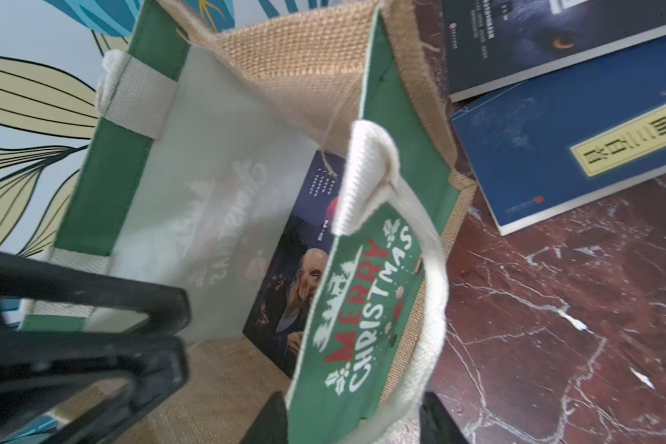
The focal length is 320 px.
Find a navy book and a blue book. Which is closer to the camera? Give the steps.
Navy book: at (550, 6), depth ≈ 30.4 cm
Blue book: at (589, 129), depth ≈ 27.5 cm
Compare the depths: 27.5 < 30.4
Closer: blue book
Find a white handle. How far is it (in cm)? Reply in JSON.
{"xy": [375, 185], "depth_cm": 12.3}
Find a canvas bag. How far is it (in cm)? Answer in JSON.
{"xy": [331, 69], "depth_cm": 15.2}
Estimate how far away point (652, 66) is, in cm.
26.5
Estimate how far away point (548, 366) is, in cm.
26.5
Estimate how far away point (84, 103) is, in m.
0.352
